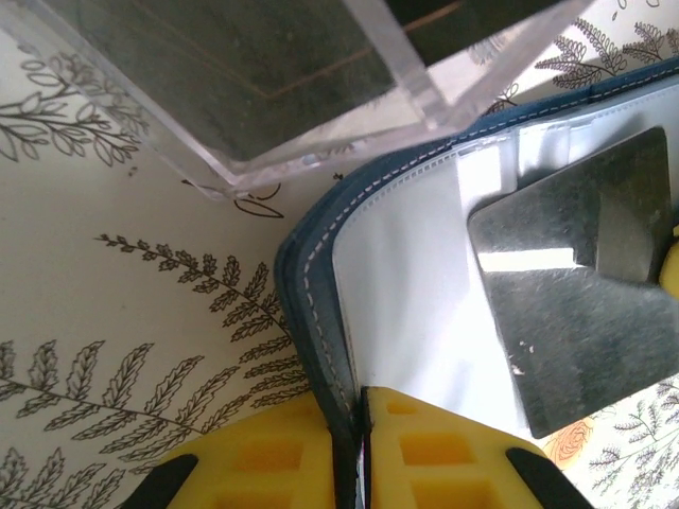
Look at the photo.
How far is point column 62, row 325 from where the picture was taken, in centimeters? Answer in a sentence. The camera is separated from point column 62, row 325 by 6.8 centimeters.
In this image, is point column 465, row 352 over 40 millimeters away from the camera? Yes.
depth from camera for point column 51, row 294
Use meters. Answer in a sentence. From the lens, point column 51, row 294 is about 0.066 meters away.
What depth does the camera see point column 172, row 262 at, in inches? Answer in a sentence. Point column 172, row 262 sits 2.9 inches from the camera.
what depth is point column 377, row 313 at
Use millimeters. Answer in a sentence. The z-distance from the camera to point column 377, row 313 is 94 millimeters.
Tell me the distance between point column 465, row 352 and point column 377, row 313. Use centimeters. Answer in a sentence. The segment joining point column 465, row 352 and point column 377, row 313 has a length of 3.3 centimeters.
